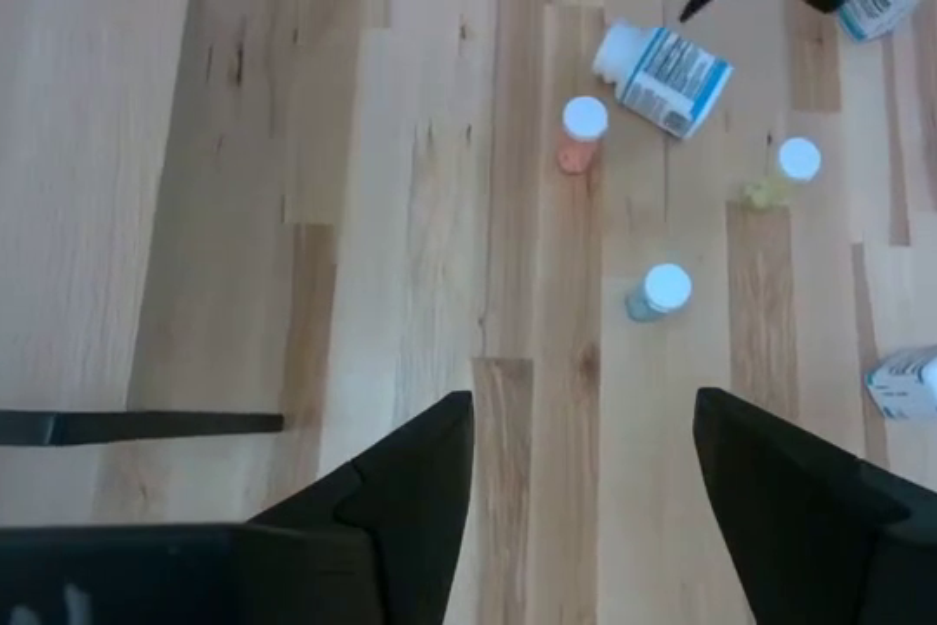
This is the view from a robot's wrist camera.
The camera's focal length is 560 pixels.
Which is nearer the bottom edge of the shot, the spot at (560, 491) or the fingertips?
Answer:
the spot at (560, 491)
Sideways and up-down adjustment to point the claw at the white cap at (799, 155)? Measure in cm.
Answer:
right: 14.9 centimeters, up: 3.3 centimeters
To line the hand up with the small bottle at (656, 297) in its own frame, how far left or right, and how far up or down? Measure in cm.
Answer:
right: 5.8 centimeters, down: 4.1 centimeters
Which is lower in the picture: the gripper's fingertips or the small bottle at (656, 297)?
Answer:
the gripper's fingertips
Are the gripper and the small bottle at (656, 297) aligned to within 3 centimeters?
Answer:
no
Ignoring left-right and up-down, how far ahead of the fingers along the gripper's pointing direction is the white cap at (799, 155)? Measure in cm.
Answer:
25.4 centimeters
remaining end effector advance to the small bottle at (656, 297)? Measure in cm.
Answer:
20.4 centimeters
